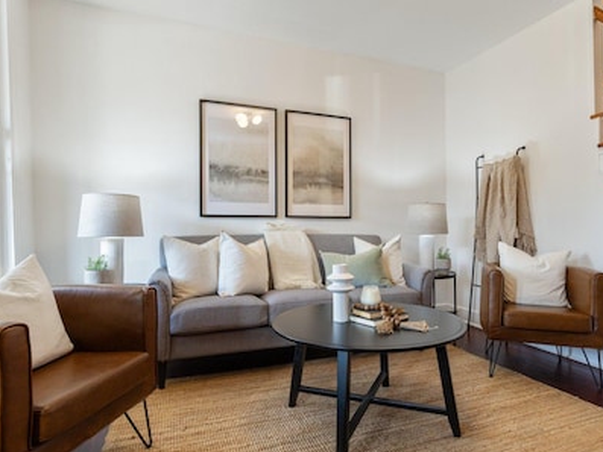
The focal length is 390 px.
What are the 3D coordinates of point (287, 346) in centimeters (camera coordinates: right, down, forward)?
(-8, 86, 283)

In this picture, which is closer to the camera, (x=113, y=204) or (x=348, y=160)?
(x=113, y=204)

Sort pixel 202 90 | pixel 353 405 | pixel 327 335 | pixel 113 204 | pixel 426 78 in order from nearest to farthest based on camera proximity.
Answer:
1. pixel 327 335
2. pixel 353 405
3. pixel 113 204
4. pixel 202 90
5. pixel 426 78

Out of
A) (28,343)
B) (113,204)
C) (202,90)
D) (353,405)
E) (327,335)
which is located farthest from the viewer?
(202,90)

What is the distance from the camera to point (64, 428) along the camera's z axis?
1269 mm

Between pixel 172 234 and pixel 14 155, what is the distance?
3.75ft

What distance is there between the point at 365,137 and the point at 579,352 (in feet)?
8.45

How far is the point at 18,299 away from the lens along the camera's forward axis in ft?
5.17

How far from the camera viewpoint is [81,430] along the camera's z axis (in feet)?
4.54

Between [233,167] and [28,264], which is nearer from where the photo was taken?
[28,264]

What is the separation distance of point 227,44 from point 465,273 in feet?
10.1

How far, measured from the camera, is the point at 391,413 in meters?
2.00

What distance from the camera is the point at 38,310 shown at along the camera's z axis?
64.2 inches

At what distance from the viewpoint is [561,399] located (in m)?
2.07

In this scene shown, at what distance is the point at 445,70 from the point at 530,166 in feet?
5.21

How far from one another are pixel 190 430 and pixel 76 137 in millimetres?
2362

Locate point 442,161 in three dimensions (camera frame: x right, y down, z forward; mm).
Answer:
(1551, -701, 4172)

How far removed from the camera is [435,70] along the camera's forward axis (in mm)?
4165

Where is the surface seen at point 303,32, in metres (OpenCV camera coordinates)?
(0.03, -1.68, 3.44)

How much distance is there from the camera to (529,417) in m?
1.88

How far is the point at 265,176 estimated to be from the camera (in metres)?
3.56

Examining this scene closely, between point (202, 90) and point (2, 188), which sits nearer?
point (2, 188)

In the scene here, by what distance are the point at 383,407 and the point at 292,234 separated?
5.31ft
